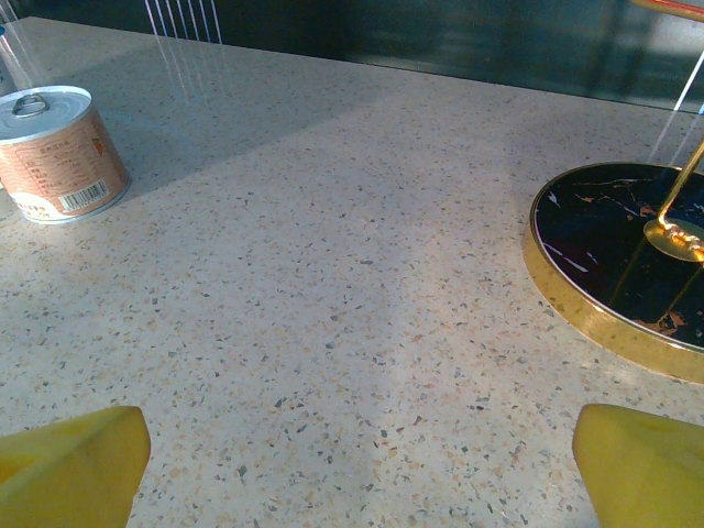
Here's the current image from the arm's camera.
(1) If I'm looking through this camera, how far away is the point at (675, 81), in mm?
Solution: 363
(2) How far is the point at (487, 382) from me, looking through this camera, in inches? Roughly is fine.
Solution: 8
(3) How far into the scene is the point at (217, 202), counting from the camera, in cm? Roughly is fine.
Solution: 30
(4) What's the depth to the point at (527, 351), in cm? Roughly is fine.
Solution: 21
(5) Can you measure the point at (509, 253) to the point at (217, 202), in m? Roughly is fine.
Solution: 0.20
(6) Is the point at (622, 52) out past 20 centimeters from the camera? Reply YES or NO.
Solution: YES
